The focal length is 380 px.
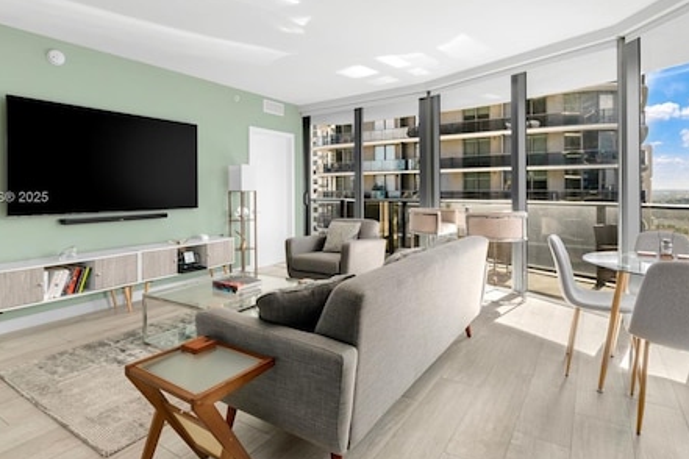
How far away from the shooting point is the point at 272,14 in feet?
9.64

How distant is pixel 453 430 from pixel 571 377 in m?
1.01

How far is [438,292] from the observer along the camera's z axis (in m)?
2.23

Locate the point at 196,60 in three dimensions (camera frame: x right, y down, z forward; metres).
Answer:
(-1.58, -1.82, 3.96)

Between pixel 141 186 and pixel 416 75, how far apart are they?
3.40 m

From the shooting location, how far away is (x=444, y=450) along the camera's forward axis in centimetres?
183

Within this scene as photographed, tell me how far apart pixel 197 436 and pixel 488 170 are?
398 centimetres

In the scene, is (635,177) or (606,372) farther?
(635,177)

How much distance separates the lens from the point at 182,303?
9.30 feet

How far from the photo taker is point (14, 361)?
2.79 m

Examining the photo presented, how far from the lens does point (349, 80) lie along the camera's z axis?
4748mm

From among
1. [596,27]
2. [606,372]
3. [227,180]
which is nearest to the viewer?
[606,372]

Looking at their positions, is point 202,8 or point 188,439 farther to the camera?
point 202,8

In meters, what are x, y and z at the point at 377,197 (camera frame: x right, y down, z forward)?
(0.50, -0.51, 5.74)

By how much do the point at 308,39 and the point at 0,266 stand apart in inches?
125

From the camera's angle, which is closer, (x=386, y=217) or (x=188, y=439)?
(x=188, y=439)

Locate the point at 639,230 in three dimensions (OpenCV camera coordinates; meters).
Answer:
(2.57, -0.01, 3.31)

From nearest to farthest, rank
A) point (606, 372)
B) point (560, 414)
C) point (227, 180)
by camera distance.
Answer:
point (560, 414)
point (606, 372)
point (227, 180)

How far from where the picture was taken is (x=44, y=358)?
282cm

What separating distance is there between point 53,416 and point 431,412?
6.56 feet

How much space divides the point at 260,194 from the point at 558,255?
4.20 meters

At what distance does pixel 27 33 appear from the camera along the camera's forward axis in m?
3.22

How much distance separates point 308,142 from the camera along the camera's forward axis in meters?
6.31
